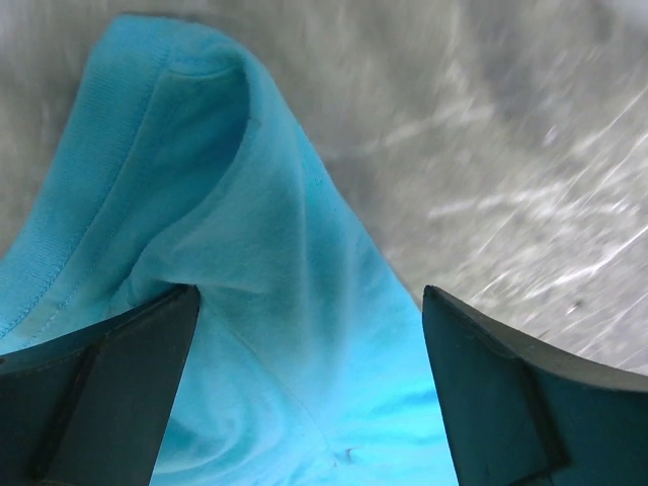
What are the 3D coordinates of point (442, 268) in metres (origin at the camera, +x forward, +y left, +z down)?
(0.206, -0.063, 0.012)

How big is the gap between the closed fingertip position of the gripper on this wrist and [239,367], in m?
0.053

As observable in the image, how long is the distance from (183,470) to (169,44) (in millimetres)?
201

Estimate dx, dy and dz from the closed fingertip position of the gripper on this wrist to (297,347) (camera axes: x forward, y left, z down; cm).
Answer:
(2.8, 0.5, 2.8)

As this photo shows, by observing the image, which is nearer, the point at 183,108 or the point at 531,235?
the point at 183,108

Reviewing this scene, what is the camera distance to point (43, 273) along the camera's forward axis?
4.74 inches

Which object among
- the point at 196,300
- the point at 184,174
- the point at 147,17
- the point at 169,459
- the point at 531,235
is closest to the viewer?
the point at 147,17

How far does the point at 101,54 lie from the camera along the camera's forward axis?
0.098 m

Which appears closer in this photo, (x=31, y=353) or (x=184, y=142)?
(x=31, y=353)

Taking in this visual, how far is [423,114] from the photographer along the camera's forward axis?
0.482 feet

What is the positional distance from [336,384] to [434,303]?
4.03 inches

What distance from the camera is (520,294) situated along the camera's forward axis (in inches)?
10.00

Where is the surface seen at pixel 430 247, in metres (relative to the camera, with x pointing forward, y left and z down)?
(0.193, -0.053, 0.001)

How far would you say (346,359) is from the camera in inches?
8.03

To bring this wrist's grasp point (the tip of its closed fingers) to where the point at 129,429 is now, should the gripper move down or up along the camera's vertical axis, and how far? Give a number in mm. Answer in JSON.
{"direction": "down", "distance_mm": 29}

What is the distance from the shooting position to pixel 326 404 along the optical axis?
0.723 ft

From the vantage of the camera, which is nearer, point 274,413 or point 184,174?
point 184,174

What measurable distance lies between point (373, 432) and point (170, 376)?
0.182 metres

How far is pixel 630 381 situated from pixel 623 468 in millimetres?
16

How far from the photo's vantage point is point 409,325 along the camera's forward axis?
0.211 m

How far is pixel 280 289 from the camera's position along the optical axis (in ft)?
0.501

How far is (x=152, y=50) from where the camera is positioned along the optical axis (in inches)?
3.92

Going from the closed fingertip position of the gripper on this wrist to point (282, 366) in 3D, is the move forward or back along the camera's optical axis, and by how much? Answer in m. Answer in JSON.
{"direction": "forward", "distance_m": 0.033}

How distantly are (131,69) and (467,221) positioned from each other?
154 mm

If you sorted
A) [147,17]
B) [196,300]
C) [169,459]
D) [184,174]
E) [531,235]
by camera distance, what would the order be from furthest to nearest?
[531,235], [169,459], [196,300], [184,174], [147,17]

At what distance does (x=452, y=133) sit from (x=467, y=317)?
81mm

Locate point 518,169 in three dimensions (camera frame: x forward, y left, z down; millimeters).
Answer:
(184, -92, -36)
